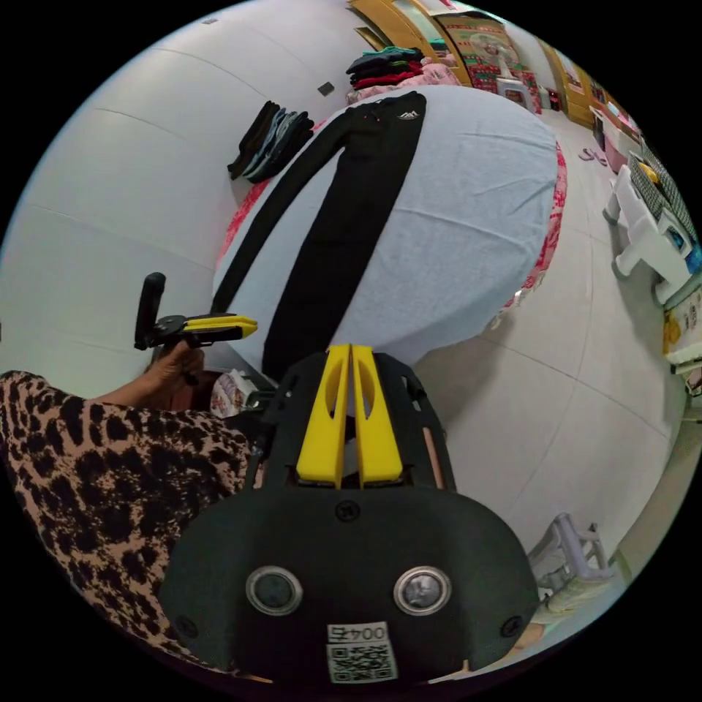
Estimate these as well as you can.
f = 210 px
Seen from the camera, pixel x=288, y=435 lies at a depth of 2.7 inches.
From where the picture was taken, pixel x=316, y=533 is about 1.5 inches away.
Relative to the camera, pixel x=442, y=330 is deeper than pixel x=306, y=465 by 7.7 inches.
In terms of distance to the camera, between pixel x=241, y=403 and pixel x=449, y=333 the larger belongs to pixel x=241, y=403.
Along the camera's viewing axis, pixel x=300, y=402 is 3.2 inches out.
